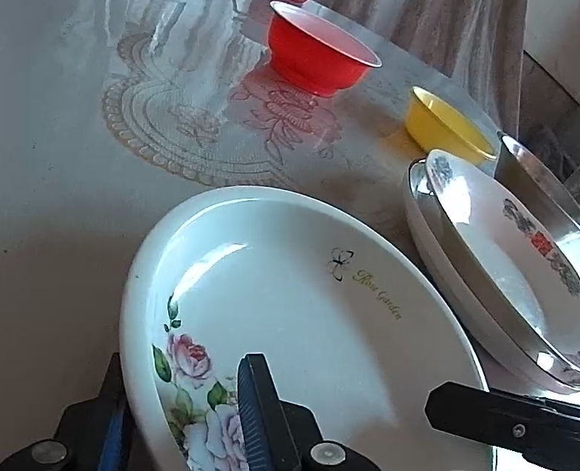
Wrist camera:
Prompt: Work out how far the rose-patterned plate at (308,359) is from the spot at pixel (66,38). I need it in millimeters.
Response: 257 millimeters

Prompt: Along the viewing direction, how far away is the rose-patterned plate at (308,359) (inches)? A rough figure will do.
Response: 7 inches

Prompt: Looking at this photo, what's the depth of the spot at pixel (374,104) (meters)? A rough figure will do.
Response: 0.48 meters

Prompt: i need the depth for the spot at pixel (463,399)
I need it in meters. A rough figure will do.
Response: 0.15 meters

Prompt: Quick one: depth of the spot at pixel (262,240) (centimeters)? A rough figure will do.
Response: 18 centimeters

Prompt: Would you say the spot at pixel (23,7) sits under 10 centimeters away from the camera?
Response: No

